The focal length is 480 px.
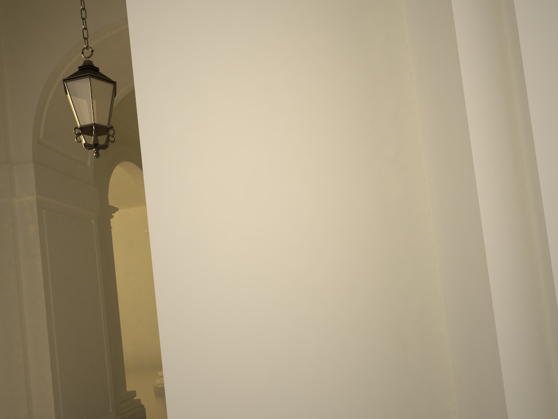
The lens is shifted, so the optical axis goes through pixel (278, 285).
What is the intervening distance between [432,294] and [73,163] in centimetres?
723

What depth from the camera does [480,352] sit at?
0.60 m

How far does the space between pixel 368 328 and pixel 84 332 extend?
663 centimetres

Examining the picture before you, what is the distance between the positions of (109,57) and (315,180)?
6.83 m

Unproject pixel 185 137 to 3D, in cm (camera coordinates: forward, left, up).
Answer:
(96, 19, 30)

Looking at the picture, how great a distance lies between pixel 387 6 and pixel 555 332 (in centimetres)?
71

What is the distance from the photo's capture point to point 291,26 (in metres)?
0.93

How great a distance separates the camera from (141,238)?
782 inches

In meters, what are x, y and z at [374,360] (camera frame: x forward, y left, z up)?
(0.88, -0.18, -0.14)

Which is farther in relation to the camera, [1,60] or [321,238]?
[1,60]

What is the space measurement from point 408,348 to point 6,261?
6392mm

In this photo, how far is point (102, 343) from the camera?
7.22m

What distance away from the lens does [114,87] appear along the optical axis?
14.1 feet

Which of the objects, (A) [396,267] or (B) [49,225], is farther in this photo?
(B) [49,225]

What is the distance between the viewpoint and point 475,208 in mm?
532

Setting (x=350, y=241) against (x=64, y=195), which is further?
(x=64, y=195)

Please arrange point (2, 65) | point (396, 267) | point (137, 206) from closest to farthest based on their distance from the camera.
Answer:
point (396, 267)
point (2, 65)
point (137, 206)

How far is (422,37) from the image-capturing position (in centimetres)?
74

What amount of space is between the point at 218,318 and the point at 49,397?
5.93 m

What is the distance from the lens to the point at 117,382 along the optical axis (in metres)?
8.41

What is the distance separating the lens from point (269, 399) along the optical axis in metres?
0.92

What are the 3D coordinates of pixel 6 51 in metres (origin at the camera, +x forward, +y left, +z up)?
(6.27, 3.59, 3.08)

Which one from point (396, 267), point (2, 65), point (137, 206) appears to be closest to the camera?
point (396, 267)
